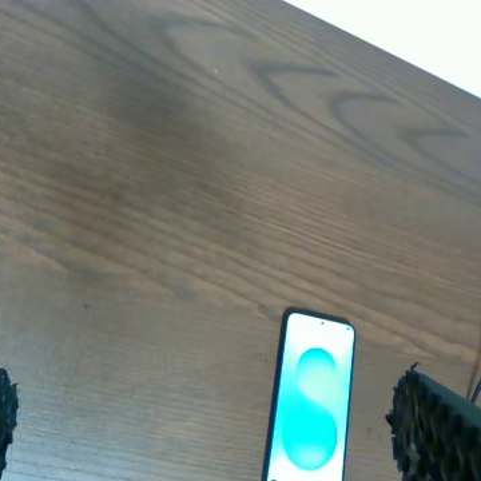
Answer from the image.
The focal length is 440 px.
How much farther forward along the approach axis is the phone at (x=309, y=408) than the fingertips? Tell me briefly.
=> 0.206 m forward.
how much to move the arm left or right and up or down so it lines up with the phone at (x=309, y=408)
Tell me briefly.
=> Shift it 0.089 m to the right and 0.227 m down.
